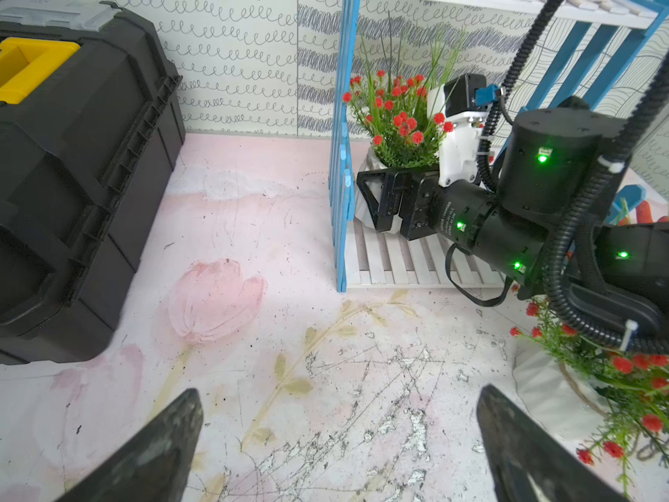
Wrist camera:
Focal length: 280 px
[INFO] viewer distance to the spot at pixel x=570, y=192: 7.2 inches
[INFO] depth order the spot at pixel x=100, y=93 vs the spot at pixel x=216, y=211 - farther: the spot at pixel x=216, y=211
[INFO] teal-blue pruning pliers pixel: not in view
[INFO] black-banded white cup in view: NO
